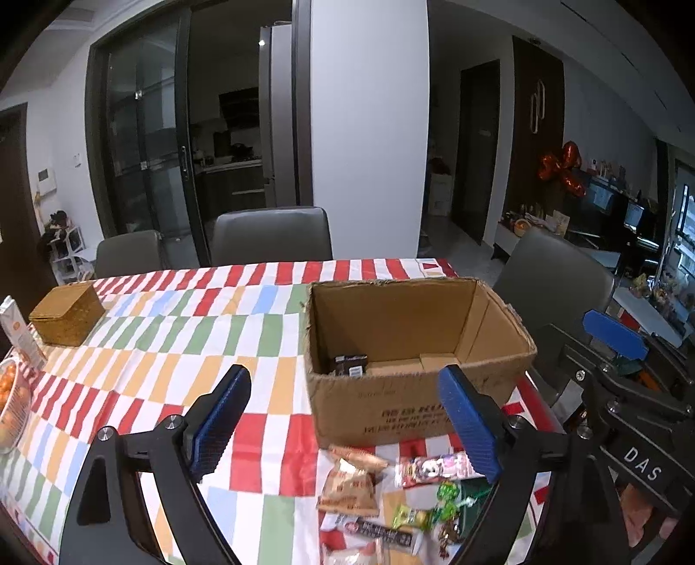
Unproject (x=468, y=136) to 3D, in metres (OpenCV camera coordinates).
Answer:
(1.544, -1.969, 2.614)

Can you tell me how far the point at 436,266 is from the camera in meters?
0.671

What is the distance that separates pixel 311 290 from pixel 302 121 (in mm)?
1165

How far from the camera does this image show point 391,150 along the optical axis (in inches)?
47.05

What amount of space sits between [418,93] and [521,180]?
1.570m

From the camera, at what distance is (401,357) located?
0.399 m

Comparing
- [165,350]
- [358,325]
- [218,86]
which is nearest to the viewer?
[358,325]

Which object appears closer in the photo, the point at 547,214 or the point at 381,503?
the point at 381,503

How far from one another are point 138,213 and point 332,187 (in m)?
1.352

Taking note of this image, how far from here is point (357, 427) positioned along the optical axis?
0.251 meters

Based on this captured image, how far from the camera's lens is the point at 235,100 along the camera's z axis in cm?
254.6

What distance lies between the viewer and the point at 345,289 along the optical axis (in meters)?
0.323

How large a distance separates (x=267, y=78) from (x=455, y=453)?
1.771 metres

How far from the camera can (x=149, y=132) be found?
107.3 centimetres

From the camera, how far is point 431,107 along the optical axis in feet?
10.157

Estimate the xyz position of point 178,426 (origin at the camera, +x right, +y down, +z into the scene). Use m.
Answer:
(-0.054, 0.043, 0.067)

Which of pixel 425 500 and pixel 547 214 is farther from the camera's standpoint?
pixel 547 214
